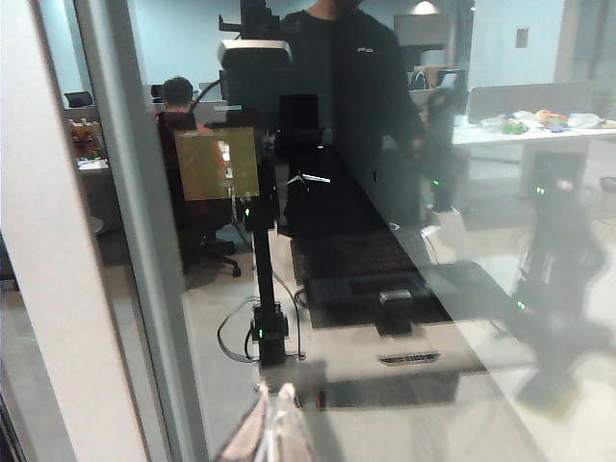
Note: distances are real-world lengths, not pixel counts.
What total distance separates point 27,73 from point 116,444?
0.185 metres

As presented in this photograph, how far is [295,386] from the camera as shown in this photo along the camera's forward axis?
96.5 cm

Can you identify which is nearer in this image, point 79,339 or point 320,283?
point 79,339

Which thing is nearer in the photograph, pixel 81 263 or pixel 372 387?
pixel 81 263

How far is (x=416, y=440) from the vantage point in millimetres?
832

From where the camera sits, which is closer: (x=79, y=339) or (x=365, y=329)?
(x=79, y=339)

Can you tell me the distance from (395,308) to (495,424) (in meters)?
0.326

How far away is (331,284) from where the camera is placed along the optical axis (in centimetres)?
126.8

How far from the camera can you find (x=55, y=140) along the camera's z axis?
0.182 metres

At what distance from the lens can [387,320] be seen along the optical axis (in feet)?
3.704

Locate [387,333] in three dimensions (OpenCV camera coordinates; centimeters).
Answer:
(18.1, 25.8, 110.9)

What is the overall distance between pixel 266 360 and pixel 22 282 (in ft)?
2.845

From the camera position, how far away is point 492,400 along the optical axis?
90.9cm

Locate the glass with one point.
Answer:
(385,192)

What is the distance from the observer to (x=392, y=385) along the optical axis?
95.6cm

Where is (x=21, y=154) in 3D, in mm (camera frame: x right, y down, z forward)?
(-121, -32, 181)

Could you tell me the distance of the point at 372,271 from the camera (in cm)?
130.5

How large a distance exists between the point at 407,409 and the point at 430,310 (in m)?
0.331
